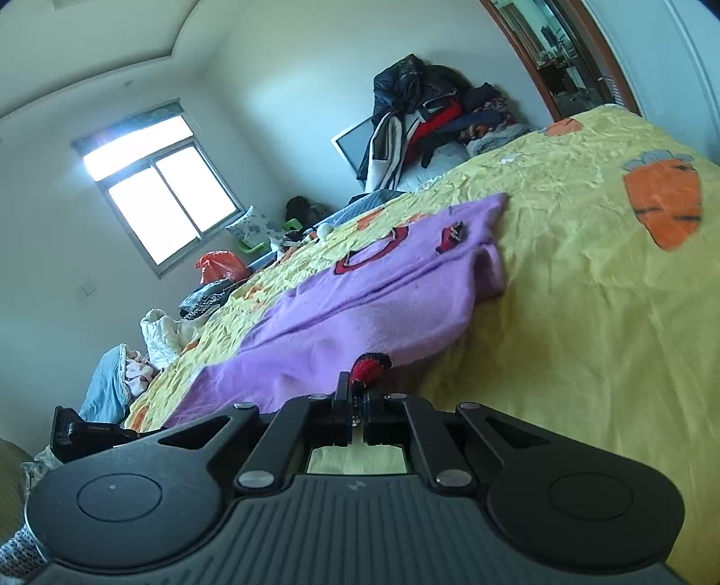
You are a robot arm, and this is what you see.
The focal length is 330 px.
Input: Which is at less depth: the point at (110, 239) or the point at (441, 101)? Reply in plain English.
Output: the point at (441, 101)
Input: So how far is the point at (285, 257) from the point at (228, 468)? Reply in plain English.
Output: roughly 119 cm
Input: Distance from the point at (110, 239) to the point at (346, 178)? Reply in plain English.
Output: ~215 cm
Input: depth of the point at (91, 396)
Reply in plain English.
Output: 104 cm, roughly.
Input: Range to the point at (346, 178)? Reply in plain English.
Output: The point at (346, 178) sits about 300 cm away.
